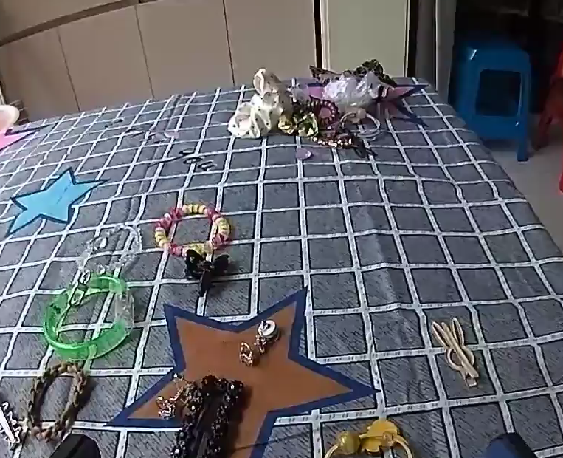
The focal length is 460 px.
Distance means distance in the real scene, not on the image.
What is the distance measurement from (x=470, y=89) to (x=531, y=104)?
0.334 metres

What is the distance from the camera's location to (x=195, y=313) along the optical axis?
32.3 centimetres

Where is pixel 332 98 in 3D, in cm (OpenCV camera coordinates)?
(6.3, -16.8, 56.3)

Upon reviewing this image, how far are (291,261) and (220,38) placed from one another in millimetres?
1284

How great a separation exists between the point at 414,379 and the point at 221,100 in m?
0.523

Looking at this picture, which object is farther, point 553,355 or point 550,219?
point 550,219

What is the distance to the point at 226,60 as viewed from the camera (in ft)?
4.867

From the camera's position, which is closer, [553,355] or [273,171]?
[553,355]

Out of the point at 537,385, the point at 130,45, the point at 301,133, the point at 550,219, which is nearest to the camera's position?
the point at 537,385

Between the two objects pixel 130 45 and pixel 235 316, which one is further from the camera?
pixel 130 45

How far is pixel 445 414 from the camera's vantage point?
0.239m

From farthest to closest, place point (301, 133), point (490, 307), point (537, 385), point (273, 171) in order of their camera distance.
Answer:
1. point (301, 133)
2. point (273, 171)
3. point (490, 307)
4. point (537, 385)

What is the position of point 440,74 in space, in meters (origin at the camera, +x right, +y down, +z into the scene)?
(0.518, -0.533, 1.397)

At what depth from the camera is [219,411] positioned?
0.248 meters

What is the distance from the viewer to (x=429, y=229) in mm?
387

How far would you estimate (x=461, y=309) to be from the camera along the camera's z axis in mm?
306

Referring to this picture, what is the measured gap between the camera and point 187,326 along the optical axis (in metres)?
0.313

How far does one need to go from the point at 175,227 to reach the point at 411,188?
231 mm

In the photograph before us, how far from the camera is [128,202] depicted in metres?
0.452

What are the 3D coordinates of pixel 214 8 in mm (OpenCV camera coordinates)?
(-219, -736, 1367)

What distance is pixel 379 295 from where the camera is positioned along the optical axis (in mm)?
324

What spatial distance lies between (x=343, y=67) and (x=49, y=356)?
1328 mm

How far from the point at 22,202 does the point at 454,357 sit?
1.624 feet
